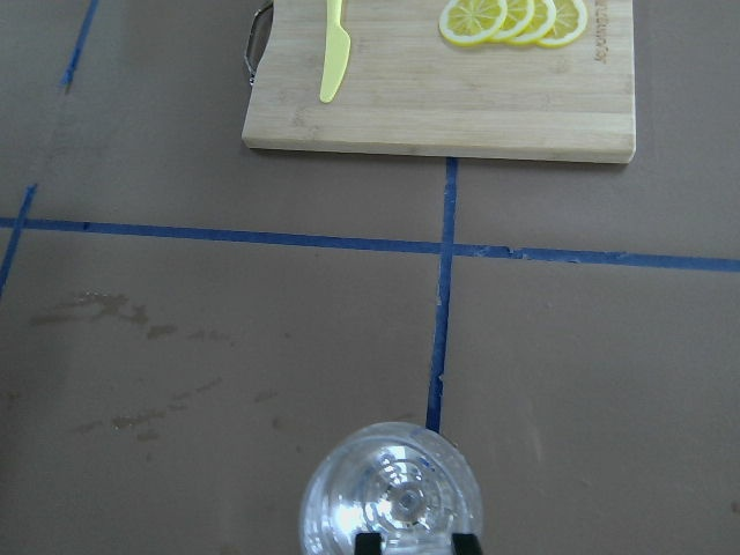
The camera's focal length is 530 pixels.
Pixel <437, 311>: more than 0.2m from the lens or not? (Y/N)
Y.
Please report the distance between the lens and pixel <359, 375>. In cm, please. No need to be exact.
About 41cm.
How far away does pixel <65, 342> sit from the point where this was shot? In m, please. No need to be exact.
About 0.46m.
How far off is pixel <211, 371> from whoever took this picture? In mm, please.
About 431mm.
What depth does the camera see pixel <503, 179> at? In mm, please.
About 446mm.
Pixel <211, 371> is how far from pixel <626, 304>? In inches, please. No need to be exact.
About 13in.
